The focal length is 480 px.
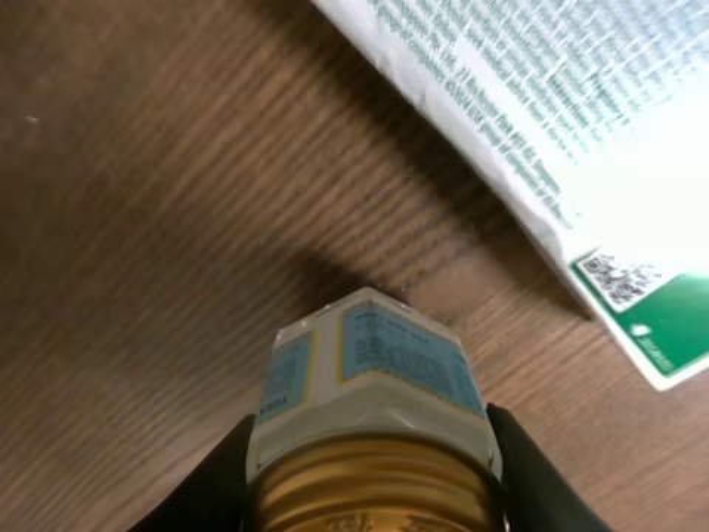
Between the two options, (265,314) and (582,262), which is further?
(265,314)

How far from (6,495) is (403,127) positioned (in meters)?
0.151

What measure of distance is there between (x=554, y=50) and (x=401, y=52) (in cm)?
2.2

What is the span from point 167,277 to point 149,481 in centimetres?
6.5

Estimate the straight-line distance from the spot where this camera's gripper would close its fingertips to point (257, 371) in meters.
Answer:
0.036

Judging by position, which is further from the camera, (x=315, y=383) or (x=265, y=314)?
(x=265, y=314)

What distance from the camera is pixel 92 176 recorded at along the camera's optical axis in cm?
10.3

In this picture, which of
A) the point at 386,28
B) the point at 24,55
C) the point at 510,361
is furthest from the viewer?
the point at 510,361

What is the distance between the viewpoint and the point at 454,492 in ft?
0.224

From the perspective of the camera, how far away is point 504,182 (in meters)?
0.075

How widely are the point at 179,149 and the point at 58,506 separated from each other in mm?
113

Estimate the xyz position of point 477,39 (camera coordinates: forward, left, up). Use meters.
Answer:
(0.067, -0.017, 0.032)

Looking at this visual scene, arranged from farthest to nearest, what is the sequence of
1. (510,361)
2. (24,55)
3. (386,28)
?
(510,361) → (24,55) → (386,28)

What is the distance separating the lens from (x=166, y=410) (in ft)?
0.413

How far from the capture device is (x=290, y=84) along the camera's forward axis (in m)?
0.097

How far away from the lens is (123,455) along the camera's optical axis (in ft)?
0.431

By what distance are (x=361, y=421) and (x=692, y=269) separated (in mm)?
61

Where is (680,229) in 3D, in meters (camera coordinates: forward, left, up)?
(0.077, -0.053, 0.006)

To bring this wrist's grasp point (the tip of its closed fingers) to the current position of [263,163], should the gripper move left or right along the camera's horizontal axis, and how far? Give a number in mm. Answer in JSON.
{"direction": "left", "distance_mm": 18}

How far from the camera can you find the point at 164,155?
0.101m

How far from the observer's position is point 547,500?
0.062 m

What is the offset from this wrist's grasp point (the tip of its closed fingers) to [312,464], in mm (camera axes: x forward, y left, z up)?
(-25, 5, 5)

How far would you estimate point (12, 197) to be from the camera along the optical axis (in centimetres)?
10.4

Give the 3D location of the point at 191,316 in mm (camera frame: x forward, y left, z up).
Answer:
(116, 40, -12)

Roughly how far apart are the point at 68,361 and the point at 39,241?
32mm

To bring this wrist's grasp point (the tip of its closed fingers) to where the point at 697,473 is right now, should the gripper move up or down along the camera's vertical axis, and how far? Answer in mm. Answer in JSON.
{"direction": "down", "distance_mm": 25}
